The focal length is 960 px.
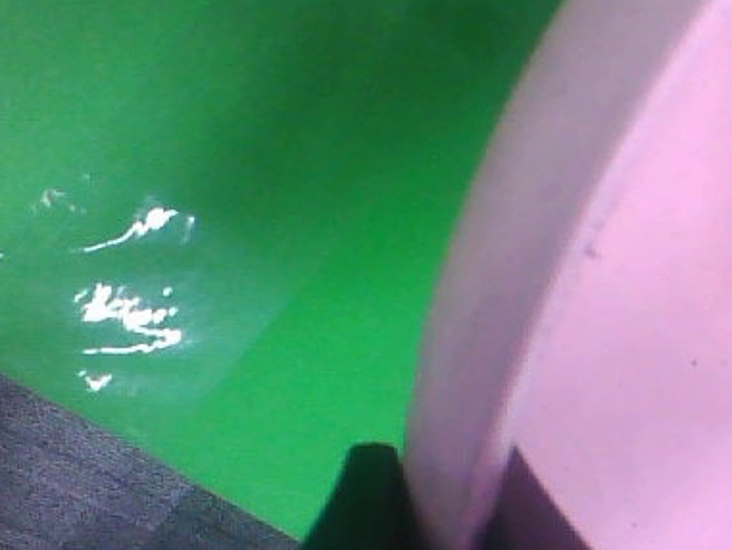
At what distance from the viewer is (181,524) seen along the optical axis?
1.263 m

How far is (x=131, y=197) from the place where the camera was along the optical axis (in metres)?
0.203

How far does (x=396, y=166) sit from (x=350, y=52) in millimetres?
29

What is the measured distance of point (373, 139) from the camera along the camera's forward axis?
0.216 metres

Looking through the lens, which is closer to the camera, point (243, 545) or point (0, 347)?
point (0, 347)

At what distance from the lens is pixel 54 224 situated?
0.201 m

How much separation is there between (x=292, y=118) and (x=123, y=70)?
0.119ft

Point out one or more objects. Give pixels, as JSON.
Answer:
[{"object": "round pink plate", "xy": [661, 335]}]

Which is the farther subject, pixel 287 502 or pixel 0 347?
pixel 287 502

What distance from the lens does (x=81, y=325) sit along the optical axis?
0.698ft

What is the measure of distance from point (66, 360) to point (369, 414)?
7.7 cm

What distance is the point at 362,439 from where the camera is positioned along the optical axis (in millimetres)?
253

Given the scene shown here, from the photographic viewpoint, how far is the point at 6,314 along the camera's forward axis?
0.676 ft

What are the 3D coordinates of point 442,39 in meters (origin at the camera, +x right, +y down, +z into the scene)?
(0.017, -0.052, 0.211)

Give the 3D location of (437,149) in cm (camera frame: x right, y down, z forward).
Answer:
(1.7, -2.9, 22.3)

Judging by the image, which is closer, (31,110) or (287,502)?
(31,110)

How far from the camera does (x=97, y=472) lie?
3.888 ft

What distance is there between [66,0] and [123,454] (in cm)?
106.7
